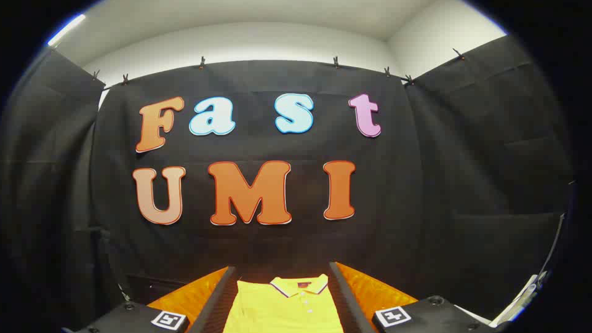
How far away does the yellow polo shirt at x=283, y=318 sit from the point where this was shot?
approximately 348 mm
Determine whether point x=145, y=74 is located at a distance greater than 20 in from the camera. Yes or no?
yes
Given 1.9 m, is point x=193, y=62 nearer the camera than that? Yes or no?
yes
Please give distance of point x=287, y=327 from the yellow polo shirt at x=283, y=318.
approximately 34 mm
